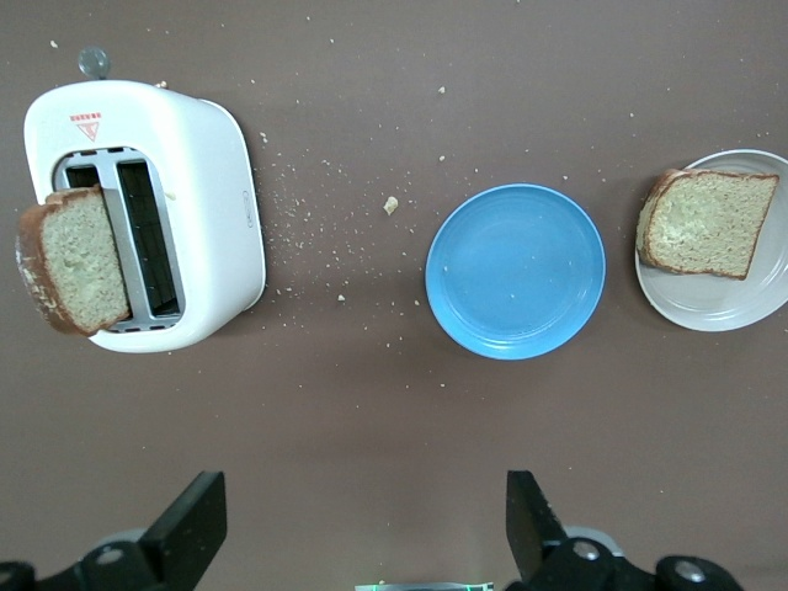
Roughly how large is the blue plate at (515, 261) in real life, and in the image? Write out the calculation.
Real span ≈ 19.6 cm
Edge pixels: (426, 271), (605, 271)
Apparent span = 605 - 426 = 179 px
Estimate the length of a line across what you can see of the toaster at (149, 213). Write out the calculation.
Real span ≈ 21.4 cm
Edge pixels: (120, 81), (180, 347)
Apparent span = √((180 - 120)² + (347 - 81)²) = 273 px
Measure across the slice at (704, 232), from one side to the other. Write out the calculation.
Real span ≈ 10.7 cm
Edge pixels: (701, 272), (711, 171)
Apparent span = √((711 - 701)² + (272 - 171)²) = 101 px
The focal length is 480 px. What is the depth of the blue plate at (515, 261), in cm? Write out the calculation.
Distance from the camera = focal length · real span / apparent span = 480 · 19.6 / 179 = 52.6 cm
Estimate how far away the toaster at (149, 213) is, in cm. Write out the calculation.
Distance from the camera = focal length · real span / apparent span = 480 · 21.4 / 273 = 37.6 cm
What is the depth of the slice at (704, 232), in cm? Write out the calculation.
Distance from the camera = focal length · real span / apparent span = 480 · 10.7 / 101 = 50.9 cm
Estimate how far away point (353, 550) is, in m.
0.655
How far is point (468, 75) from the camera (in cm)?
49.5
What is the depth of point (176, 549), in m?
0.117
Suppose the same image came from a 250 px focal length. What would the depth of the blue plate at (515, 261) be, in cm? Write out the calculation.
Distance from the camera = focal length · real span / apparent span = 250 · 19.6 / 179 = 27.4 cm
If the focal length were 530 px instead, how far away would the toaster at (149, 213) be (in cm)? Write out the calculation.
Distance from the camera = focal length · real span / apparent span = 530 · 21.4 / 273 = 41.5 cm
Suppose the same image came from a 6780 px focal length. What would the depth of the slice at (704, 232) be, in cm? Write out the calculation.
Distance from the camera = focal length · real span / apparent span = 6780 · 10.7 / 101 = 718.3 cm
